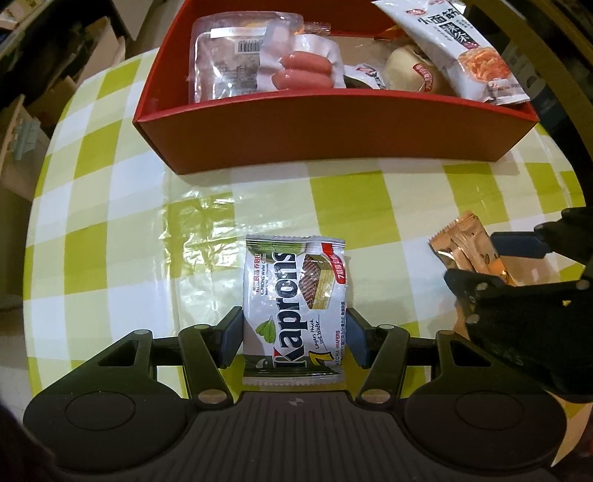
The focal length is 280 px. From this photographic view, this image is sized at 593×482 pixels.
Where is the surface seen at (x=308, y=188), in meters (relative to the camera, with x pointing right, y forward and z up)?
(0.009, 0.191, 0.042)

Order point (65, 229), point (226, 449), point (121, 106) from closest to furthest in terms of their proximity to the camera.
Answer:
point (226, 449) → point (65, 229) → point (121, 106)

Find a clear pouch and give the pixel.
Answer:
(226,56)

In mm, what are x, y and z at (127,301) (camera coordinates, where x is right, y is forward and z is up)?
(-124, 174, -39)

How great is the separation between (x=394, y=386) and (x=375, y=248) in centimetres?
12.7

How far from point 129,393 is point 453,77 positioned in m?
0.238

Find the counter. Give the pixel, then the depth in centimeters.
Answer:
[111,223], 18.8 centimeters

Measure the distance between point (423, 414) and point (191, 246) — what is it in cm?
17.2

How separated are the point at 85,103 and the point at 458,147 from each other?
1.301 feet

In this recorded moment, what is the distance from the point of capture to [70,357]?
0.162 metres

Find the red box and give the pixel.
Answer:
[334,134]

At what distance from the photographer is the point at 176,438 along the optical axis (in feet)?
0.141

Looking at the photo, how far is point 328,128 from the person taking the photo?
0.524 ft

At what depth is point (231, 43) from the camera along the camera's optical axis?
0.161 metres

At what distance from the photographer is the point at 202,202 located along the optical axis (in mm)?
190

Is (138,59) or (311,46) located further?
(138,59)

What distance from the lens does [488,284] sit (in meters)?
0.121

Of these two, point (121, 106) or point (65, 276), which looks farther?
point (121, 106)

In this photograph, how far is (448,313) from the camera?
0.556 ft

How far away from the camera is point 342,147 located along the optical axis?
18.2 centimetres
